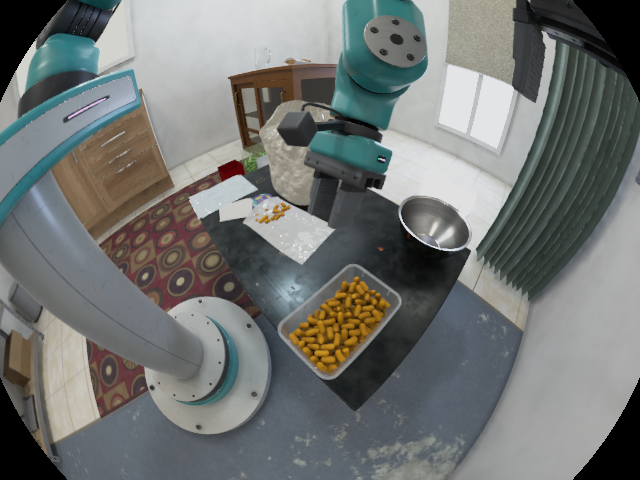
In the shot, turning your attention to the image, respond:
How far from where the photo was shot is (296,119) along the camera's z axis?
148 millimetres

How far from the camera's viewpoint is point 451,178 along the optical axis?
4.755 feet

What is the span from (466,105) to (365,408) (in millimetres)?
2384

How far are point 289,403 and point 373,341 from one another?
41.9 cm

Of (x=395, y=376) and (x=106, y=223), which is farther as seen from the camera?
(x=106, y=223)

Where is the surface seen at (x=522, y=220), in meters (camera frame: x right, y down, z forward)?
(0.874, -0.084, 0.603)

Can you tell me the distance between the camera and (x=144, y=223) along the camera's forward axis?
1159 millimetres

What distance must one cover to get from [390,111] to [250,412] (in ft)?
2.559

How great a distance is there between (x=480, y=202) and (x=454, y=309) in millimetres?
997

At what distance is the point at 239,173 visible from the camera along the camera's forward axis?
121.4cm

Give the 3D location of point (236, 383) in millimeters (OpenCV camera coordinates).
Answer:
(-268, 460, 527)

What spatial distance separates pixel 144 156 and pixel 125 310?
1.478 m

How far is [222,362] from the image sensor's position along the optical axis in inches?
19.48

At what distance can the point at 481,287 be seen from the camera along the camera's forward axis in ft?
2.542

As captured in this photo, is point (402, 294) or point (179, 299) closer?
point (402, 294)

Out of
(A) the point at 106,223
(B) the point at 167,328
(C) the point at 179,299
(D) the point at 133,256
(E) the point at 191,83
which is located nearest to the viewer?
(B) the point at 167,328

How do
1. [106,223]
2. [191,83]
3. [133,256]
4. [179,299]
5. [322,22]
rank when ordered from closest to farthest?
[179,299], [133,256], [106,223], [191,83], [322,22]

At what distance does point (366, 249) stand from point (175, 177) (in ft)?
6.407

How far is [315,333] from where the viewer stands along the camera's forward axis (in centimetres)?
34.7

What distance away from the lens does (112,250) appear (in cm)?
98.2

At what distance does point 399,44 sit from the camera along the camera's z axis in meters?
0.100

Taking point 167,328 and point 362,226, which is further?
point 362,226

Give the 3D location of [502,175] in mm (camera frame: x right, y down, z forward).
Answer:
(1815, -642, 1460)
